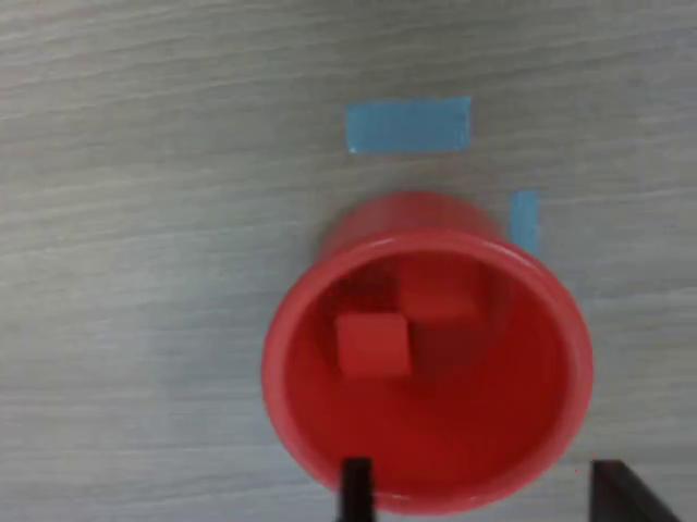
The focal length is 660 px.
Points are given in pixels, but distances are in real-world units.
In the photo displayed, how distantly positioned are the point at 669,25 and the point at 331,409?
171mm

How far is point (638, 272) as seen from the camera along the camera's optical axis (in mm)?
256

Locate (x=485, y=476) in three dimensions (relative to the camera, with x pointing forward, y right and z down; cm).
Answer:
(20.8, 4.3, 6.6)

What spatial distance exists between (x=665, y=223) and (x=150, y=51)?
195 millimetres

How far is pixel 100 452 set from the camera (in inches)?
11.71

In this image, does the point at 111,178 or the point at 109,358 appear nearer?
the point at 111,178

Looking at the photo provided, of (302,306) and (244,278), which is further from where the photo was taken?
(244,278)

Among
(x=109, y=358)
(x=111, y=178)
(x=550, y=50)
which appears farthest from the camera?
(x=109, y=358)

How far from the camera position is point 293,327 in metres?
0.185

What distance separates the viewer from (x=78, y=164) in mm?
248

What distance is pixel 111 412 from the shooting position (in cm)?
28.9

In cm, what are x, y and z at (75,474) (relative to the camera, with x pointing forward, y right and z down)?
(30.3, -12.2, 9.5)

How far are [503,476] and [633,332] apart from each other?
9.8 centimetres

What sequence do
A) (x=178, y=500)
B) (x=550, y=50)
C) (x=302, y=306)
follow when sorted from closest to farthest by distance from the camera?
1. (x=302, y=306)
2. (x=550, y=50)
3. (x=178, y=500)

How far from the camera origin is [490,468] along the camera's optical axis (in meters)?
0.209

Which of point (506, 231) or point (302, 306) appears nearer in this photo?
point (302, 306)

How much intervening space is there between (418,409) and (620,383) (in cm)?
9.0

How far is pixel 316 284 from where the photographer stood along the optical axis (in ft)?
0.587

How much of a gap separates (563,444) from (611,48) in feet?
0.432

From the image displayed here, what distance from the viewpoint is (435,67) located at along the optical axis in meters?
0.231

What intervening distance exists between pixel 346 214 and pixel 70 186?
104 mm

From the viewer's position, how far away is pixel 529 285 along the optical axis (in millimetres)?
179

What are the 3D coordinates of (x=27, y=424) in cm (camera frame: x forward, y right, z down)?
(29.3, -13.9, 7.0)
